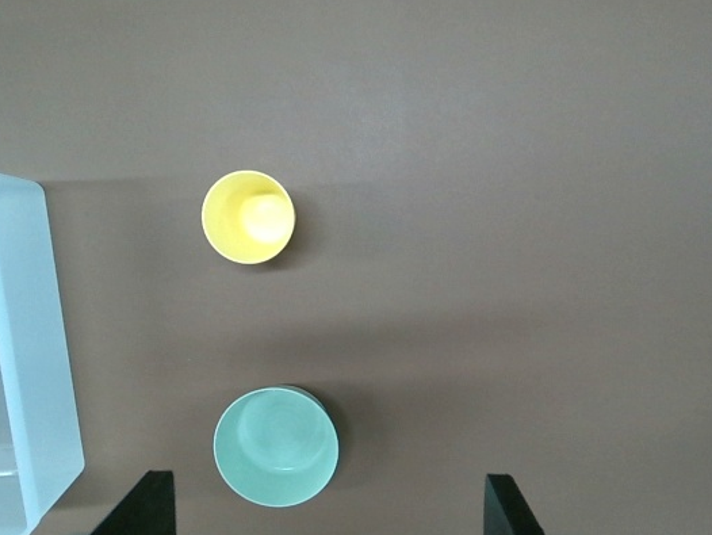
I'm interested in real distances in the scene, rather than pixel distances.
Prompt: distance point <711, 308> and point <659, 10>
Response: 293 millimeters

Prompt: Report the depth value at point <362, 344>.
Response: 534 millimeters

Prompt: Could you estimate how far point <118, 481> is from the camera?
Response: 560 millimeters

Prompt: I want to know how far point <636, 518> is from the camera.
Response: 551 millimeters

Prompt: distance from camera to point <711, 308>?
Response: 520 millimeters

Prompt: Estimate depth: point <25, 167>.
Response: 518 millimeters

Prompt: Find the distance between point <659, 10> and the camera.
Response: 485 millimeters

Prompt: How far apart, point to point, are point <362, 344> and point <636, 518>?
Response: 356 millimeters

